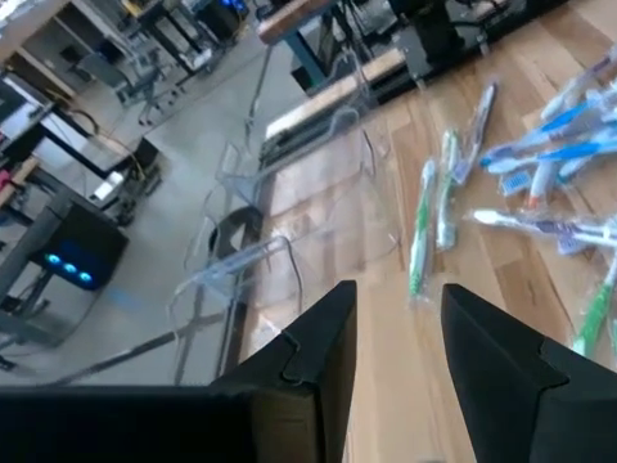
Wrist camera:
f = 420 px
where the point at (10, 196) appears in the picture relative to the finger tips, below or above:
above
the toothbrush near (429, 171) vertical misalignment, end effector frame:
5 centimeters down
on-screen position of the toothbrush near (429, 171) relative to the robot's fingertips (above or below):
above
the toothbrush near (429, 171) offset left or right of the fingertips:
6 centimeters right
